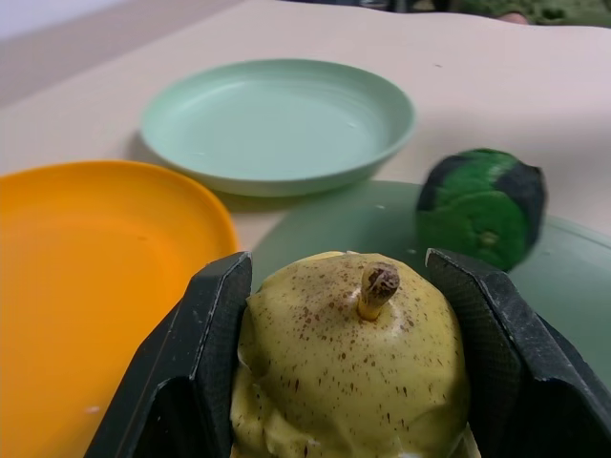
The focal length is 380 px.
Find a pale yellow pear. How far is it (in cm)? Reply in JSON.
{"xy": [353, 372], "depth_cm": 6.5}
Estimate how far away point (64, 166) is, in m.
0.221
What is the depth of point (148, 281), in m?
0.178
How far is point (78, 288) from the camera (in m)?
0.177
